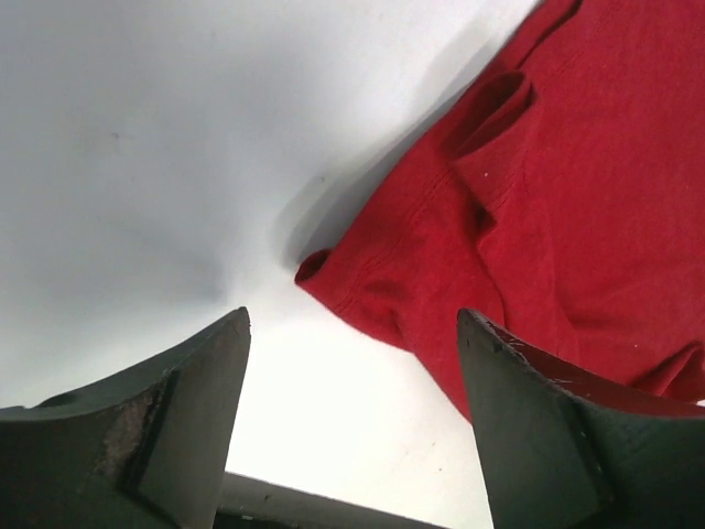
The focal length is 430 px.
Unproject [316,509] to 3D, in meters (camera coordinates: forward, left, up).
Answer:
(0.250, 0.023, -0.141)

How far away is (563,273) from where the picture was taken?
265mm

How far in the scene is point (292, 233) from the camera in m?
0.160

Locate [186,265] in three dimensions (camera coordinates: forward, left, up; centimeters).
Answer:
(14.5, 5.7, 0.1)

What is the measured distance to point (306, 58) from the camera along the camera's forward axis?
13.5 centimetres

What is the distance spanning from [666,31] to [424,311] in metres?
0.187

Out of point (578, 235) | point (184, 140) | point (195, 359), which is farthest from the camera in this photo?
point (578, 235)

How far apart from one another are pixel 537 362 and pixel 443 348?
13.6cm

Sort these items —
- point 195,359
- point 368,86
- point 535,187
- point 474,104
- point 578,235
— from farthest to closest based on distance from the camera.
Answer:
point 578,235, point 535,187, point 474,104, point 368,86, point 195,359

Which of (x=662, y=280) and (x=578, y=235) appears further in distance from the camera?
(x=662, y=280)

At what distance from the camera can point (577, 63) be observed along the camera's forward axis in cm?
19.2

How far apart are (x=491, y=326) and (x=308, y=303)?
0.080 m

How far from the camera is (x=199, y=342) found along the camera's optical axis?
11.1 cm

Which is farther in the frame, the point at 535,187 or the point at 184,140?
the point at 535,187

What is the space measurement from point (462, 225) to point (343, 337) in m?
0.075

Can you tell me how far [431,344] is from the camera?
22.1 cm

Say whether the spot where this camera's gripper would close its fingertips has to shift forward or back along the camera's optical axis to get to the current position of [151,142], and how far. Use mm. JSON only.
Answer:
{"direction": "back", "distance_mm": 26}

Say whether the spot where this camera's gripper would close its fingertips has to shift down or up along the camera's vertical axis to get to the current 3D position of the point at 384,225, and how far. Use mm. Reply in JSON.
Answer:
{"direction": "up", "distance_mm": 34}

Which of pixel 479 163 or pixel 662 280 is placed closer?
pixel 479 163

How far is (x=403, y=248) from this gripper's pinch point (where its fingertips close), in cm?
4.7

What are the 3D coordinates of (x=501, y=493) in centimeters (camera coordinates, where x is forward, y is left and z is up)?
(10.5, -3.6, -5.5)

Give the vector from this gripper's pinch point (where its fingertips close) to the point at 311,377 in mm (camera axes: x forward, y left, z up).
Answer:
(48, 19, -33)

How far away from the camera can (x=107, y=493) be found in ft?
0.216

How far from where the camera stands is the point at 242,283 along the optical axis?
0.159 metres

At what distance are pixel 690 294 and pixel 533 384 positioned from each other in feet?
1.360

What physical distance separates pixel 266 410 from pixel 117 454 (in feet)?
0.428

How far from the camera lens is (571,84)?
7.71 inches
